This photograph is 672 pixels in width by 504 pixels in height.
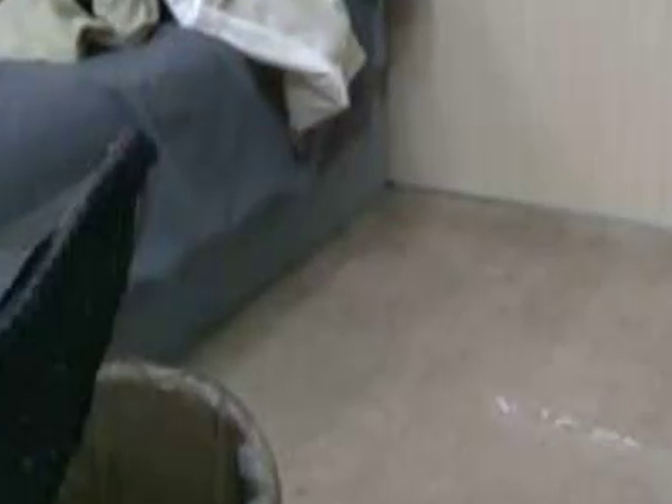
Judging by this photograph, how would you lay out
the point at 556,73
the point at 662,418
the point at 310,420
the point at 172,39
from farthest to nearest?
the point at 556,73 > the point at 172,39 > the point at 310,420 > the point at 662,418

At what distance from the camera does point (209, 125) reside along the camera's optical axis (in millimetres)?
956

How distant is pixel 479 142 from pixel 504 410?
46.3cm

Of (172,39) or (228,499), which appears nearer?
(228,499)

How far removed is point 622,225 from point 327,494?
0.572 metres

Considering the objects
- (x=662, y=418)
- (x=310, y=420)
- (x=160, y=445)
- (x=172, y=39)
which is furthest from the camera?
(x=172, y=39)

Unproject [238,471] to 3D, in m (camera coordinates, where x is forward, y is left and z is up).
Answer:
(0.404, 0.045, -0.078)

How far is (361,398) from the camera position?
904mm

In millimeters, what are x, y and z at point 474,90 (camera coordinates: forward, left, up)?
(1218, -207, 182)

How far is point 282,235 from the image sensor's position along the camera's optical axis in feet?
3.695

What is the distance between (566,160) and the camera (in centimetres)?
115.8

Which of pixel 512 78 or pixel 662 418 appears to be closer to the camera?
pixel 662 418

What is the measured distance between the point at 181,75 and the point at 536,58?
503mm

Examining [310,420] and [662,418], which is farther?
[310,420]

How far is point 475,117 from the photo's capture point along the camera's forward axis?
1227mm

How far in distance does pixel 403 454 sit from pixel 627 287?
1.196ft

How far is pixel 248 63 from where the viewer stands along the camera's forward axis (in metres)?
0.997

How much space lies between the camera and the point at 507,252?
111.8 centimetres

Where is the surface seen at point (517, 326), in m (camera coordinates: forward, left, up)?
(0.966, -0.216, -0.067)

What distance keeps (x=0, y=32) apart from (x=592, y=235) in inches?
30.45

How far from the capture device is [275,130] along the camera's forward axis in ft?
3.386

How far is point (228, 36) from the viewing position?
990 millimetres

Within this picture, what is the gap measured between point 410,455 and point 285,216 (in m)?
0.389
